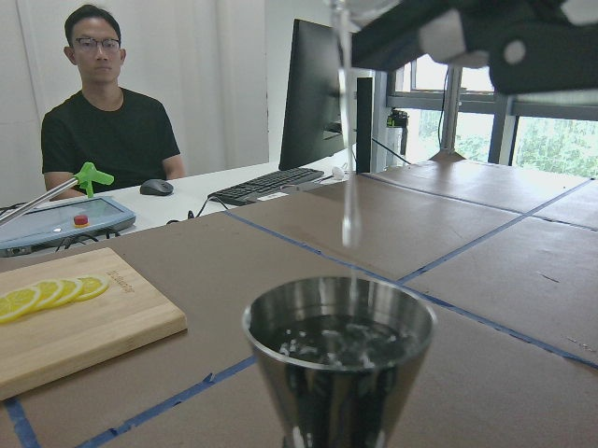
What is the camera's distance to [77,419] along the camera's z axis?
1.091ft

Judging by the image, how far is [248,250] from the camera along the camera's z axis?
645 millimetres

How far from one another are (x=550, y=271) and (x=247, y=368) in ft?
1.411

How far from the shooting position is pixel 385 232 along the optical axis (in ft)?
2.334

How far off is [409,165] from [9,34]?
6.683 feet

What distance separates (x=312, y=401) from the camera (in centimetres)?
11.7

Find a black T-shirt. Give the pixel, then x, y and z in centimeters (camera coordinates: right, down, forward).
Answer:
(106,127), at (-70.5, -36.3, 159.0)

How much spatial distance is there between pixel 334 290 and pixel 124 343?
318 millimetres

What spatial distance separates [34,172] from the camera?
2.281 meters

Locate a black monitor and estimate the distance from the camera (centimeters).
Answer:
[312, 88], 99.4 centimeters

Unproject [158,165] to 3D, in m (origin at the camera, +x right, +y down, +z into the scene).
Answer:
(-0.553, -0.238, 1.702)

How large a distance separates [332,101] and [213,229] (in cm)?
54.1

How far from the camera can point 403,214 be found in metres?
0.806

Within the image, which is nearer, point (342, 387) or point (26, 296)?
point (342, 387)

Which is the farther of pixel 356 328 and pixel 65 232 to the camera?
pixel 65 232

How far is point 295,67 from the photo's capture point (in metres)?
0.915

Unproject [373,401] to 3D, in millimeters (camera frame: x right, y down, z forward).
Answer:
(20, 47, 116)

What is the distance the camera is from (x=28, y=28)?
2.104 meters

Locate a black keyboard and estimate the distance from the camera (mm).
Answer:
(265, 185), 1331 mm

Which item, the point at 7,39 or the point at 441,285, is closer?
the point at 441,285
